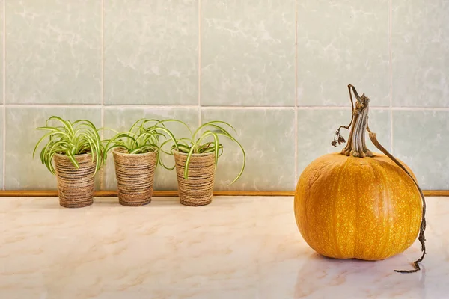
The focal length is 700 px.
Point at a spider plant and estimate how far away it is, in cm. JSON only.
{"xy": [207, 143], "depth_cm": 143.7}
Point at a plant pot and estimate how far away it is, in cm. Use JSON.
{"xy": [134, 176], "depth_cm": 140.2}
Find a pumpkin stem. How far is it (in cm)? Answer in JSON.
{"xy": [423, 199], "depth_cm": 109.7}
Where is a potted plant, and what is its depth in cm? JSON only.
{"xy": [72, 158], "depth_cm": 135.4}
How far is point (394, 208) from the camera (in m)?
1.099
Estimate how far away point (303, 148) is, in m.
1.515
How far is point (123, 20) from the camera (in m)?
1.489
